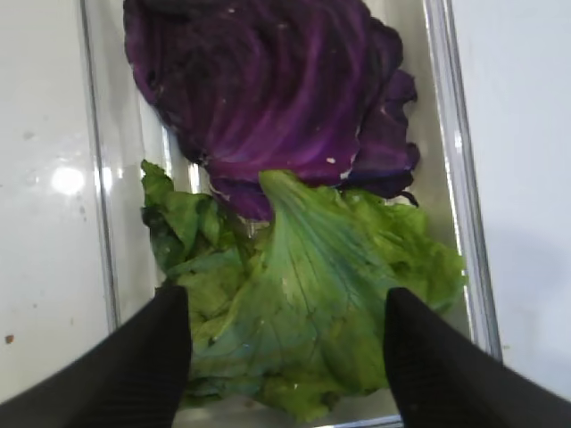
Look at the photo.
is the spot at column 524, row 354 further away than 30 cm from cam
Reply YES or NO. NO
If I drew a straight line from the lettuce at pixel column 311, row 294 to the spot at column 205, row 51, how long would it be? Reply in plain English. Straight line: 10.4 cm.
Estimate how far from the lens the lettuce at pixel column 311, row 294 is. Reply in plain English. Approximately 17.2 cm.
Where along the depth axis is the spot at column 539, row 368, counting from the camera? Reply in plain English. That's 21.5 cm.
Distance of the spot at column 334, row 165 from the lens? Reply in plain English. About 16.8 cm from the camera.
